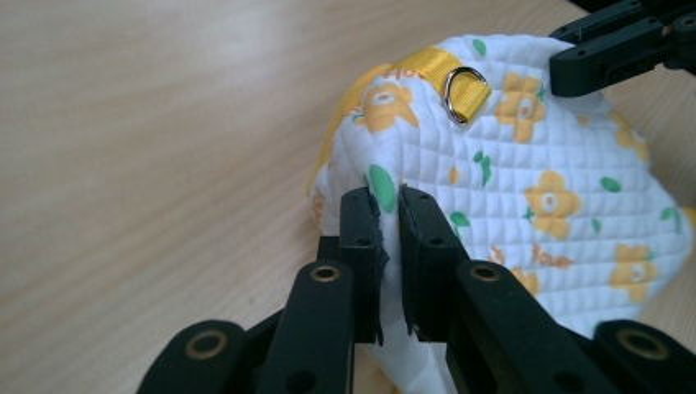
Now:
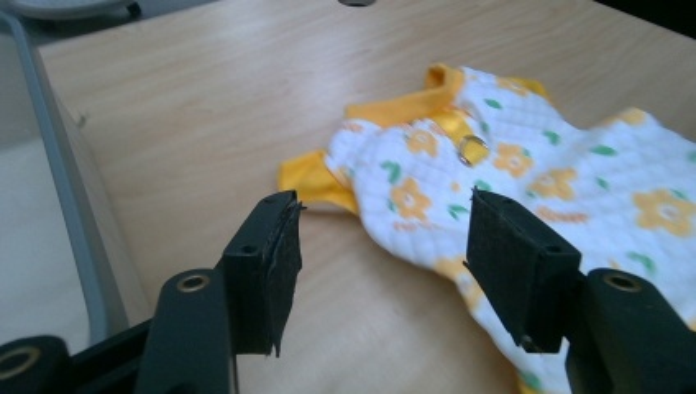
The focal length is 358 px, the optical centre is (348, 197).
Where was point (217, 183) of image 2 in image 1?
[30, 146]
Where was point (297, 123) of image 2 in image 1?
[152, 73]
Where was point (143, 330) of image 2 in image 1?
on the gripper
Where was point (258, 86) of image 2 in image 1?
[104, 22]
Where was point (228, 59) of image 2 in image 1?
out of view
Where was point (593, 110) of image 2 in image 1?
hidden
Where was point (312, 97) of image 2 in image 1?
[176, 42]
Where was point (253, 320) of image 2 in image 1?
on the gripper
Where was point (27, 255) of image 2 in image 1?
out of view
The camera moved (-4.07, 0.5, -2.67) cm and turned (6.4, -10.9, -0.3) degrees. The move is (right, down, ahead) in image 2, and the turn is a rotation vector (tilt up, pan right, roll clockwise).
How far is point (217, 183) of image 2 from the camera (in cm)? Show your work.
In image 1: (30, 146)
Lens distortion: small
Corrected for the turn = (30, 146) rotated by (-6.4, 10.9, 0.3) degrees = (138, 189)
Shift in x = 138 − 217 = -79 px
Pixels from centre = 138 − 348 = -210 px
Depth = (focal length × move right − pixels from centre × move ahead) / shift = (358 × (-4.07) − (-210) × (-2.67)) / (-79) = (-1457.06 − 560.7) / (-79) = -2017.76 / (-79) = 25.5 cm
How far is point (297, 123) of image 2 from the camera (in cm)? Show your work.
In image 1: (152, 73)
Lens distortion: small
Corrected for the turn = (152, 73) rotated by (-6.4, 10.9, 0.3) degrees = (238, 123)
Shift in x = 238 − 297 = -59 px
Pixels from centre = 238 − 348 = -110 px
Depth = (focal length × move right − pixels from centre × move ahead) / shift = (358 × (-4.07) − (-110) × (-2.67)) / (-59) = (-1457.06 − 293.7) / (-59) = -1750.76 / (-59) = 29.7 cm
